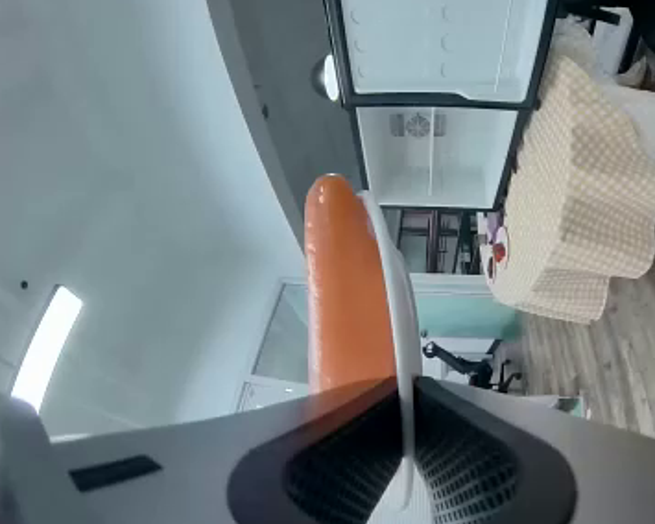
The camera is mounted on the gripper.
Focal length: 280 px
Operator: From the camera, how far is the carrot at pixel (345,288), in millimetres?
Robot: 121mm from the camera.
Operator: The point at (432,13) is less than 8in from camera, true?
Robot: No.
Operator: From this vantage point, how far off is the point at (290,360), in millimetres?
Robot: Its depth is about 2487mm.
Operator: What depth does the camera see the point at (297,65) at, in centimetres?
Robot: 321.1cm, roughly.
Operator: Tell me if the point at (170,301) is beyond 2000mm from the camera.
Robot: Yes.
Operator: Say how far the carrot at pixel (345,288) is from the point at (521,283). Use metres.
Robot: That's roughly 0.664m.
